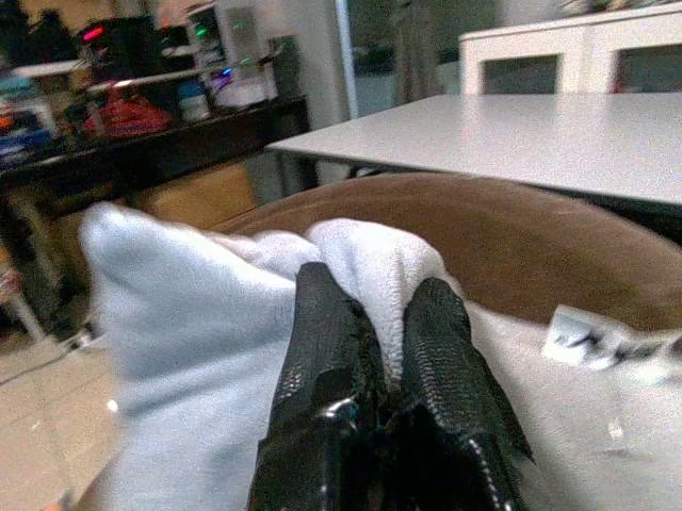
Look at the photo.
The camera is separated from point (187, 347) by 0.11 metres.
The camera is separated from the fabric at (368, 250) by 0.08 metres.
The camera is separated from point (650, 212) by 0.48 metres.
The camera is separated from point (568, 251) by 0.44 metres.
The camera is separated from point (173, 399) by 0.11 metres.
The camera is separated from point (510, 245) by 0.49 metres.
